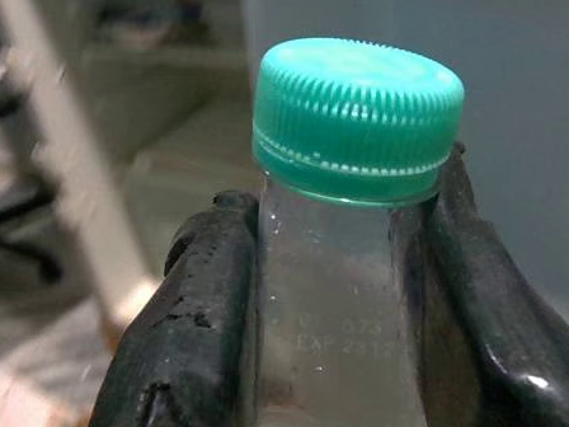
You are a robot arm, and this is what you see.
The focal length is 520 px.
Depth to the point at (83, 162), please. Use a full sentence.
The point at (83, 162) appears at a camera distance of 69.5 centimetres.
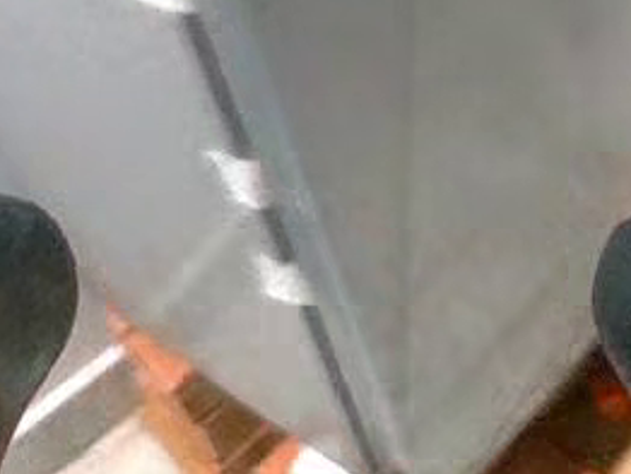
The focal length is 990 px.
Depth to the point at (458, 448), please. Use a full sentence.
The point at (458, 448) appears at a camera distance of 72.9 centimetres.
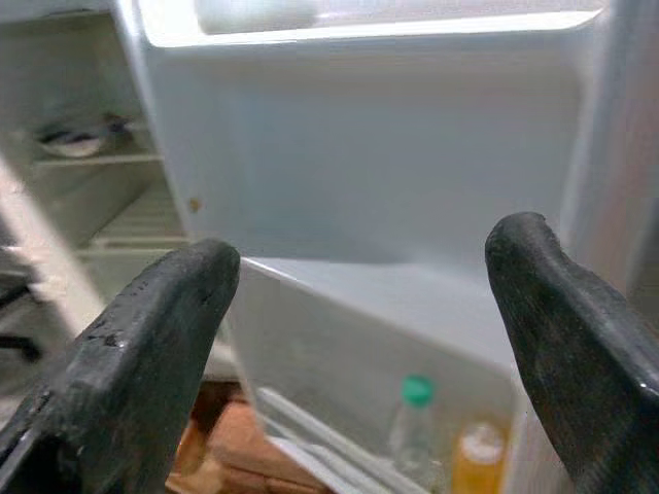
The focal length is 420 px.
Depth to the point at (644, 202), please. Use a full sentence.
The point at (644, 202) appears at a camera distance of 17.3 centimetres.
